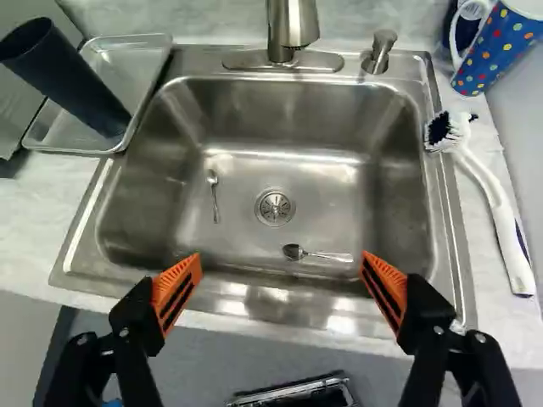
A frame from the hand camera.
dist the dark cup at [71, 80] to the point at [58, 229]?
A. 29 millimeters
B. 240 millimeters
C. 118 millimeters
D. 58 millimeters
B. 240 millimeters
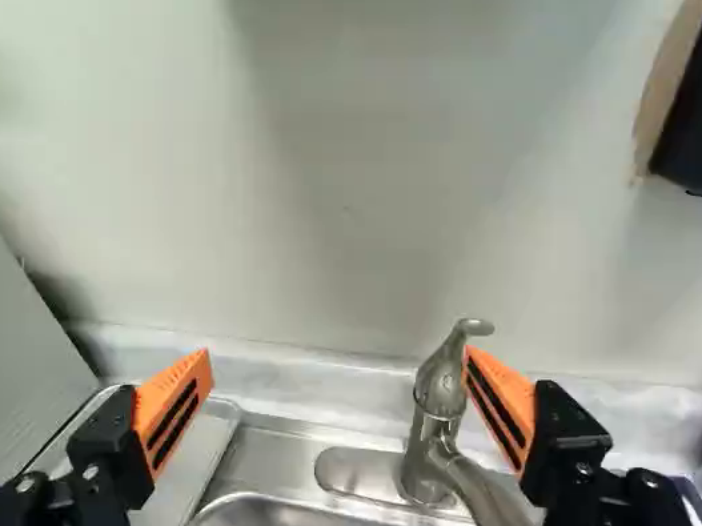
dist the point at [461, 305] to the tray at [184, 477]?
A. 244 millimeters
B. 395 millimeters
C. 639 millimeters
B. 395 millimeters
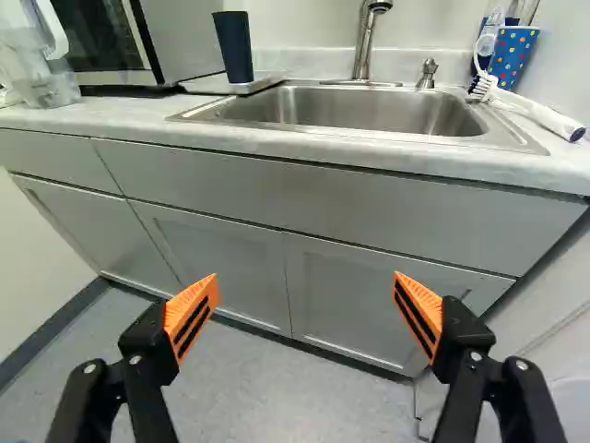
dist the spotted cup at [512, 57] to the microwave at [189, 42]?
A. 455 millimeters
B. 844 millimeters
B. 844 millimeters
